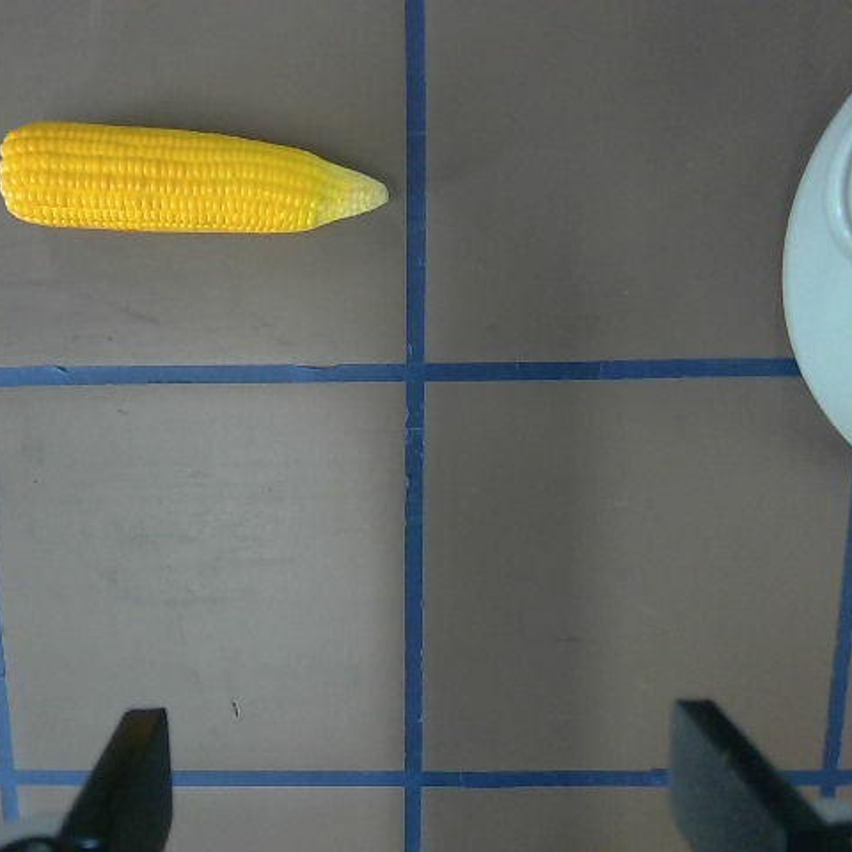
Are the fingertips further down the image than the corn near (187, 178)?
Yes
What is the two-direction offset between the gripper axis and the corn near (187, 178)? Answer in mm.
Left: 87 millimetres and up: 149 millimetres
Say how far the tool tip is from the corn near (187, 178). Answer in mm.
Around 289 millimetres
